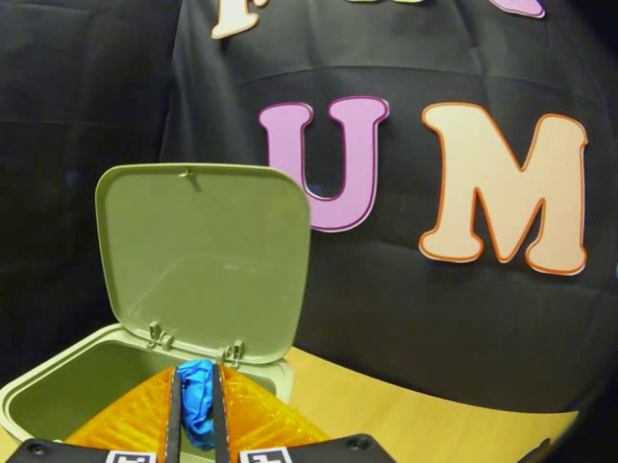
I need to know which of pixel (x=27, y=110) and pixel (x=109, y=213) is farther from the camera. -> pixel (x=27, y=110)
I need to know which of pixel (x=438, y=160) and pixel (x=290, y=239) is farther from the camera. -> pixel (x=438, y=160)
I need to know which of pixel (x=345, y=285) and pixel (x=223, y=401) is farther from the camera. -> pixel (x=345, y=285)
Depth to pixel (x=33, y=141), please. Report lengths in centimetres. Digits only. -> 46.1
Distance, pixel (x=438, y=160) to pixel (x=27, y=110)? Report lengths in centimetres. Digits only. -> 90.6
